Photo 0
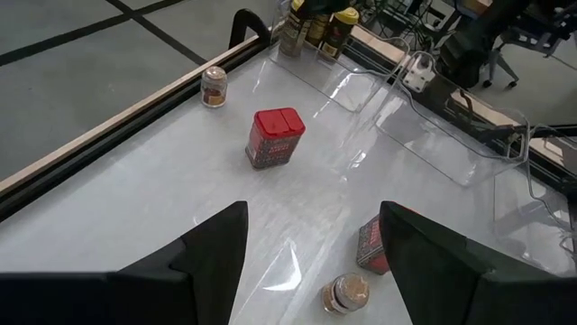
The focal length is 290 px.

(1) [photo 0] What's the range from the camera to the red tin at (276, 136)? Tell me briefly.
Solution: About 0.392m from the camera.
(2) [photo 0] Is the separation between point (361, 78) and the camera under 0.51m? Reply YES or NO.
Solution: NO
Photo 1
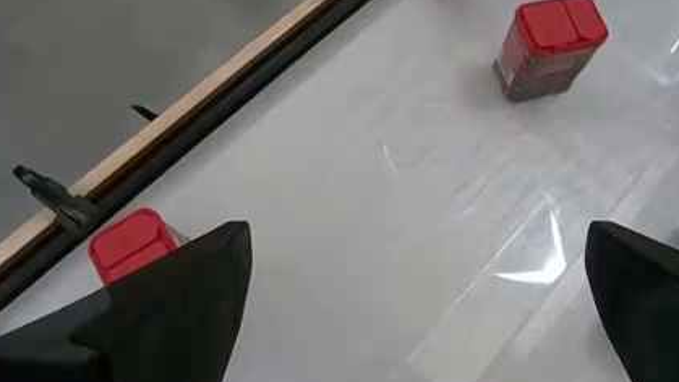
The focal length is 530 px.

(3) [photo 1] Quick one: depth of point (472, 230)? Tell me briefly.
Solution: Its depth is about 0.422m.
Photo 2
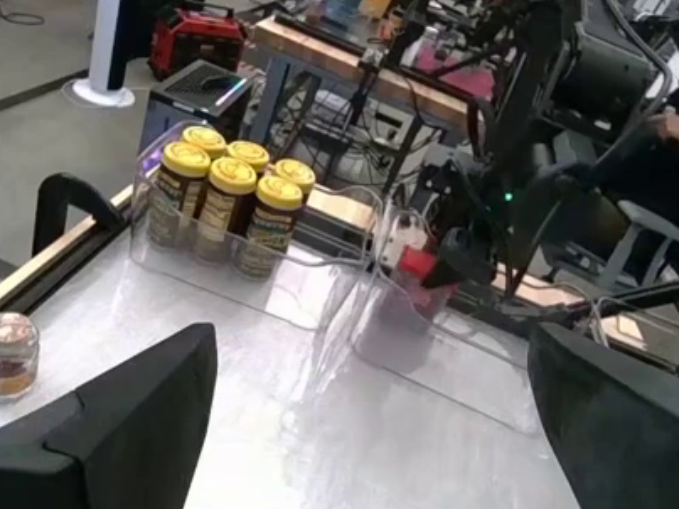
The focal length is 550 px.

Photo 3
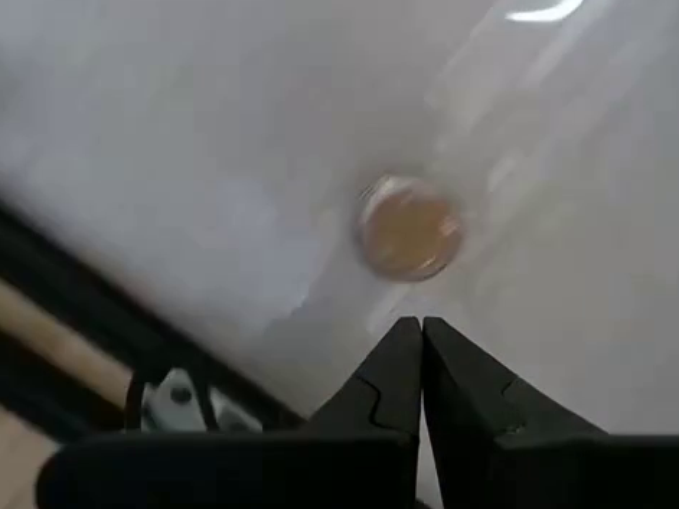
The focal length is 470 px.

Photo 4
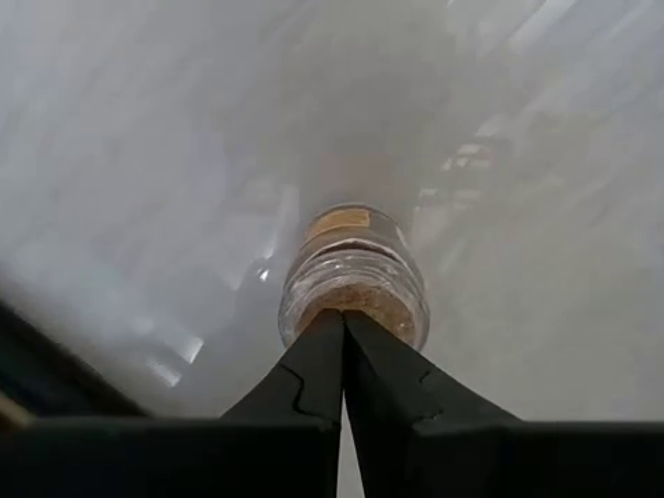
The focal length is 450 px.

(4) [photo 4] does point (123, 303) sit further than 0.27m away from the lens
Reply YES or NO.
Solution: NO
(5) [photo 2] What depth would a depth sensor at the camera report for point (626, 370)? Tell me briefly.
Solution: About 0.083m from the camera.
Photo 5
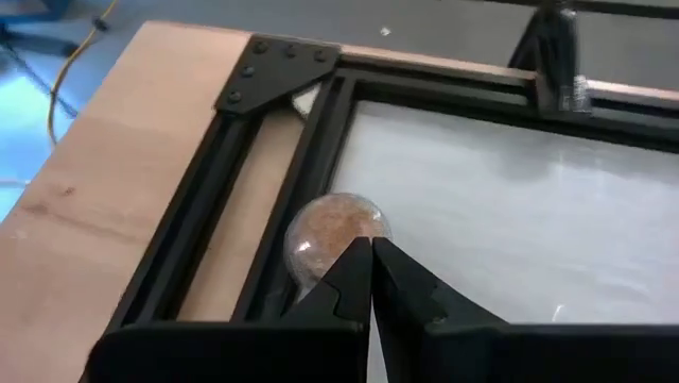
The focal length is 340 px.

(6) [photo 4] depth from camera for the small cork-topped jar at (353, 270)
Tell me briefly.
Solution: 0.116m or so.
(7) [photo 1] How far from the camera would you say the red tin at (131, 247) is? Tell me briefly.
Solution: It's roughly 0.345m from the lens.
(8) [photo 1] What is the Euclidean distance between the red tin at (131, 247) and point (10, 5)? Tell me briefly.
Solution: I'd say 1.600m.
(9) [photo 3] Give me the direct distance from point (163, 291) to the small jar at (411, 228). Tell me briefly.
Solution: Around 0.124m.
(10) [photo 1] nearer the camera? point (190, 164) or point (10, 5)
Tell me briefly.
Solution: Point (190, 164).
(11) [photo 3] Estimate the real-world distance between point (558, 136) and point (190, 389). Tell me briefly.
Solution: That's roughly 0.203m.
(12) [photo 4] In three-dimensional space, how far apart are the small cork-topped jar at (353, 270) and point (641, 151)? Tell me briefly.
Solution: Straight line: 0.106m.
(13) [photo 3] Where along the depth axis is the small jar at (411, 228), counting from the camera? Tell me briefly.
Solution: Depth: 0.215m.
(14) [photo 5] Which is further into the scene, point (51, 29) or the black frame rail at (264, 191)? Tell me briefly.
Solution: Point (51, 29) is farther.
